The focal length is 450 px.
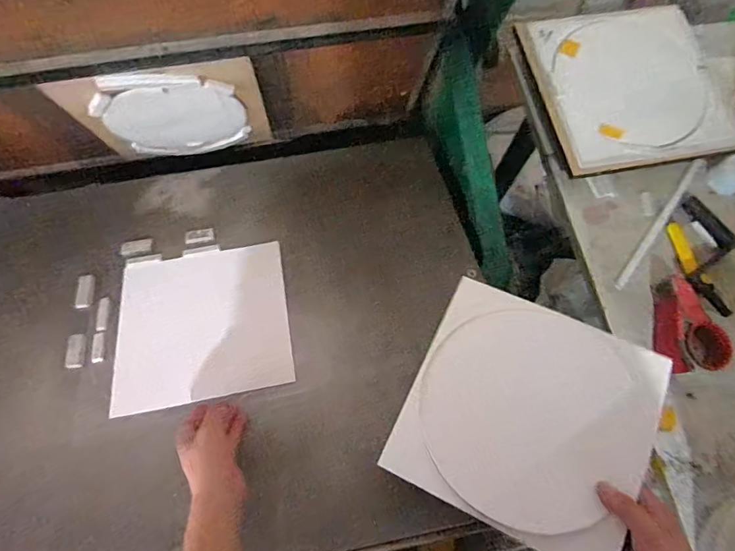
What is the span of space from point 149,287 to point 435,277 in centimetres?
46.3

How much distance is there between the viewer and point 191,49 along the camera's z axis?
683 mm

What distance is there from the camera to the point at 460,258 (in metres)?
0.742

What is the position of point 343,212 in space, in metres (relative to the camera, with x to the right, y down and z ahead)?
(-0.044, -0.110, 0.794)

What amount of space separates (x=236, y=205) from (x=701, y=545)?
0.915 meters

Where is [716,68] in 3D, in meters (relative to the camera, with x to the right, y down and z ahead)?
(0.770, -0.456, 1.015)

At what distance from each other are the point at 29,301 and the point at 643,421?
89.8 cm

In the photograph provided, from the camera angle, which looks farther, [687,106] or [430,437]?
[687,106]

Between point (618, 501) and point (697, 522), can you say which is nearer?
point (618, 501)

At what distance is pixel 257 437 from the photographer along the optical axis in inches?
22.53

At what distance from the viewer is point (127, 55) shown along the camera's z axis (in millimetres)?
661

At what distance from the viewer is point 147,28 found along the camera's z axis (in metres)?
0.639

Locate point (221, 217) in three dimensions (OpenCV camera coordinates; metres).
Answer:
(-0.262, -0.102, 0.801)

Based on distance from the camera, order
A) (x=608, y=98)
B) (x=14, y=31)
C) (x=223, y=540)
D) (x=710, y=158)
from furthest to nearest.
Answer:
(x=608, y=98)
(x=710, y=158)
(x=14, y=31)
(x=223, y=540)

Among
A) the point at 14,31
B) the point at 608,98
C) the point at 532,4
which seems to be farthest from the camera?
the point at 532,4

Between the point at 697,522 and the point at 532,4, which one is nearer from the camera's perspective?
the point at 697,522

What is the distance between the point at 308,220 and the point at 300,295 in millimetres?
149

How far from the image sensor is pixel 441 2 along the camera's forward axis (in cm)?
67.5

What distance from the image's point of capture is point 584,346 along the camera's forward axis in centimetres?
53.1

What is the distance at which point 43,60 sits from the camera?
642 mm

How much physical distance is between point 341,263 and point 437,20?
40.4 cm

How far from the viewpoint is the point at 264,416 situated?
59.4 cm

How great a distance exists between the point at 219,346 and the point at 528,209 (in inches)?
50.48
